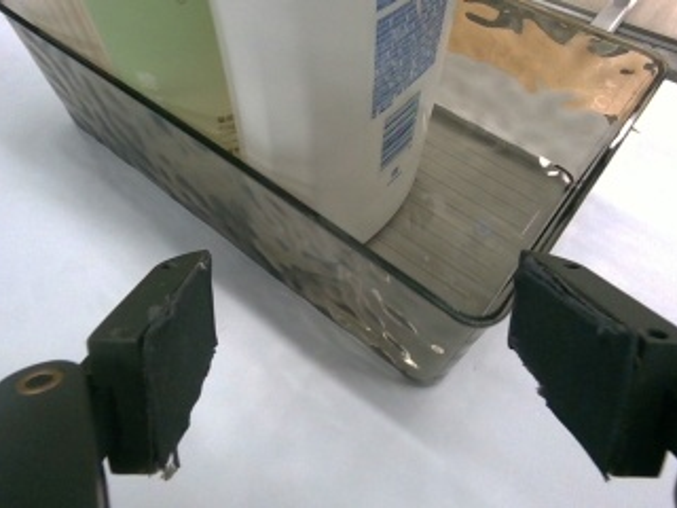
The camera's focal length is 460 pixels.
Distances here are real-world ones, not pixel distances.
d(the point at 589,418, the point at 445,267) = 15.0 centimeters.
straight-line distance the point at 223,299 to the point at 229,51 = 11.9 centimeters.
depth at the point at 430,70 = 16.9 centimeters.
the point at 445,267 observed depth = 22.5 centimeters.
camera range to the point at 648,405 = 6.9 centimeters.
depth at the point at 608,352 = 7.2 centimeters.
